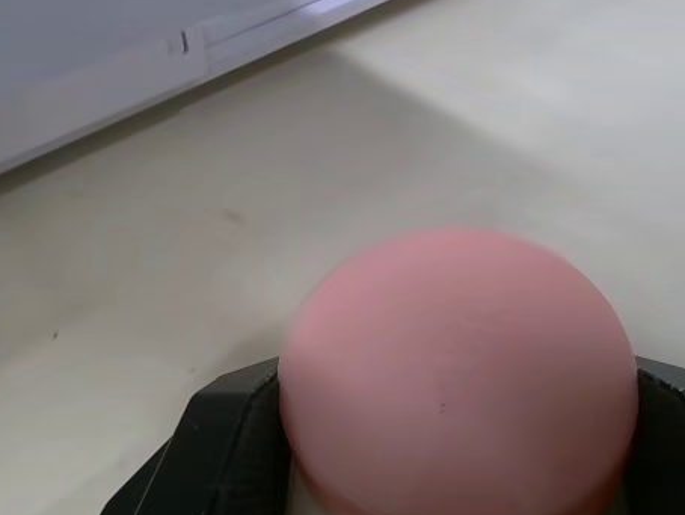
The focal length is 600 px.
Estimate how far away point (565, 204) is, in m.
0.13
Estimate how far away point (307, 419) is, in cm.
7.6
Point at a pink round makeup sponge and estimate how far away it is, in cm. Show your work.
Location: (459, 388)
Edges: (307, 483), (613, 313)
Apparent span = sqrt((613 - 307)^2 + (483 - 313)^2) = 350 px
True span: about 4.8 cm
Depth = focal length * true span / apparent span = 600 * 4.8 / 350 = 8.2 cm
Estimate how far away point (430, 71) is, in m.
0.17
